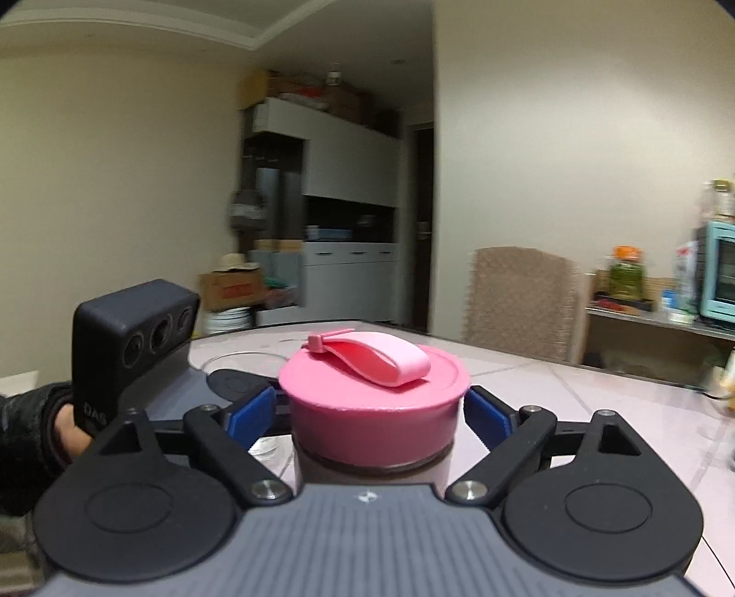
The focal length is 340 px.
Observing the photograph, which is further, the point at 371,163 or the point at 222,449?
the point at 371,163

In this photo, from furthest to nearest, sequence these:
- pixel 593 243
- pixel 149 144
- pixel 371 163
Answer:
pixel 371 163, pixel 149 144, pixel 593 243

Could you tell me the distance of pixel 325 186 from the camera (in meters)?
2.578

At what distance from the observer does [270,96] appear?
2.040 meters

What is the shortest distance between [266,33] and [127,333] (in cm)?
262.1

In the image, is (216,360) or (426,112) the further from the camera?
(426,112)

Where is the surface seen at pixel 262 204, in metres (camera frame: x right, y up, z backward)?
(-0.820, 0.809, -2.452)

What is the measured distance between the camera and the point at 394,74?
2342 millimetres

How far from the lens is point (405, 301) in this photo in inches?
135.08

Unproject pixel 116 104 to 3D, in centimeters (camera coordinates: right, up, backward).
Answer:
(-166.4, 135.5, -146.4)

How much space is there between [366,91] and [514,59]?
1887mm

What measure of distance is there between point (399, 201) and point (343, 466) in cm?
334.1

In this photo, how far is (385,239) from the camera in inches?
131.35

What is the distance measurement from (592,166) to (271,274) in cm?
232.9

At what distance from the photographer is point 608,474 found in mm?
50

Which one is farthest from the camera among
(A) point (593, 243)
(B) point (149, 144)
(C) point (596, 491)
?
(B) point (149, 144)

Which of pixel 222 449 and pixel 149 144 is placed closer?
pixel 222 449

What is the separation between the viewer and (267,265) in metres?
2.670

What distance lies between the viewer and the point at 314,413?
11.6cm

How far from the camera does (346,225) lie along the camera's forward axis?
315.4 centimetres

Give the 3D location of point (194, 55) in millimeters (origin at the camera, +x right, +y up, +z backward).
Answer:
(-1293, 1873, -1735)

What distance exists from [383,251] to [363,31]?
6.409ft

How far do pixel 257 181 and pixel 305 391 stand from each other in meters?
2.693
